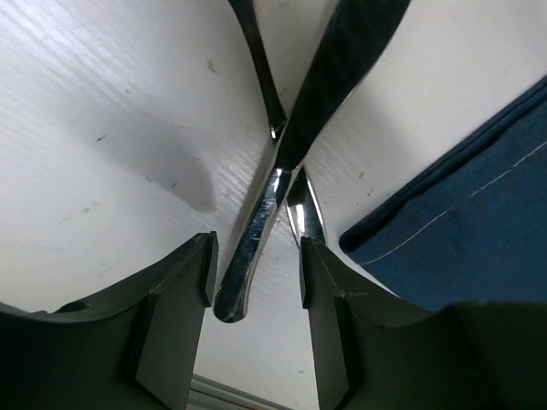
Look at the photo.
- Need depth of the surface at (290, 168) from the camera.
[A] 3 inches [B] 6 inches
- [B]
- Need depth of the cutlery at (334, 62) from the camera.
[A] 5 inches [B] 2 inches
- [A]
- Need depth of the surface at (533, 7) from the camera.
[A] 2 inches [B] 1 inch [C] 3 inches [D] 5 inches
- [D]
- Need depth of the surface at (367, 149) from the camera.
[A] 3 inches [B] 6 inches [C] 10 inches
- [B]
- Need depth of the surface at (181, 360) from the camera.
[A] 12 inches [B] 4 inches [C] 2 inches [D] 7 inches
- [B]
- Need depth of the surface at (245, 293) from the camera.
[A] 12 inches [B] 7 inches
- [B]
